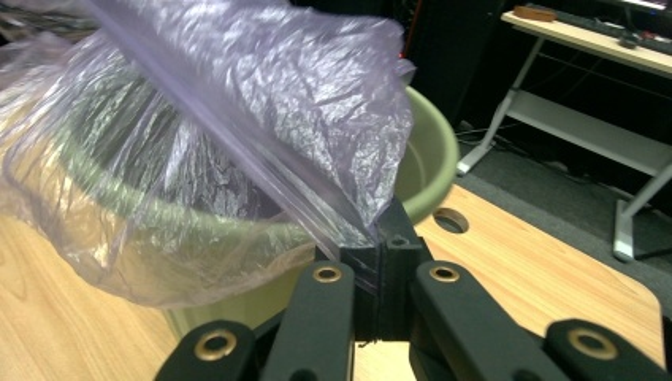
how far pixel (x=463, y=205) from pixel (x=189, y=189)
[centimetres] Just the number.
43.5
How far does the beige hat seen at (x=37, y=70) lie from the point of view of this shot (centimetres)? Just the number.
Not visible.
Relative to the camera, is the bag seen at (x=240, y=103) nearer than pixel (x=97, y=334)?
Yes.
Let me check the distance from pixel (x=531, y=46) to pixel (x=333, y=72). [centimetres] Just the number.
190.7
